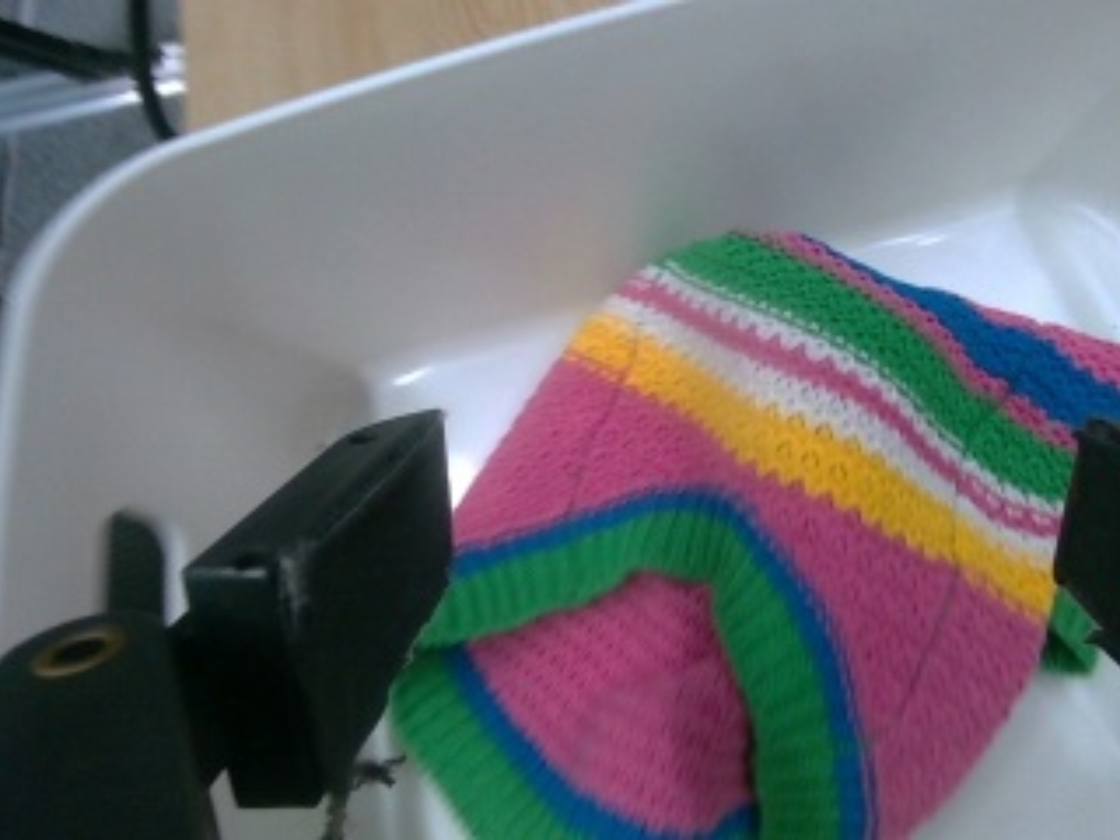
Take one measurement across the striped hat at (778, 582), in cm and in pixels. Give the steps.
Actual size ≈ 14.2 cm
Edges: (475, 485), (1038, 665)
Apparent size = √((1038 - 475)² + (665 - 485)²) = 591 px
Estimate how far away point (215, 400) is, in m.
0.181
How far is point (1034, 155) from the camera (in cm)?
22.6
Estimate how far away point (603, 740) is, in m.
0.179
